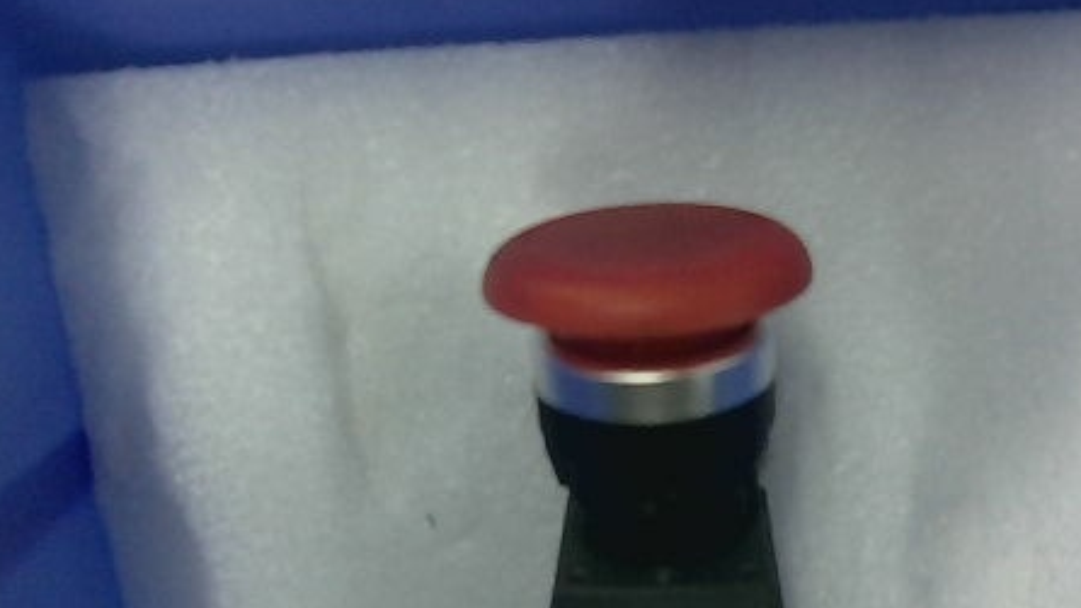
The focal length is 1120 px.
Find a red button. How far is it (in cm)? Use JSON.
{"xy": [628, 274], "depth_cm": 12.4}
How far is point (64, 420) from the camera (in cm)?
16.3
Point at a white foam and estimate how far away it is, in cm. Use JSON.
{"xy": [1011, 190], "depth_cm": 16.1}
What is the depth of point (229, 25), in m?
0.147
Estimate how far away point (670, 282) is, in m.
0.124
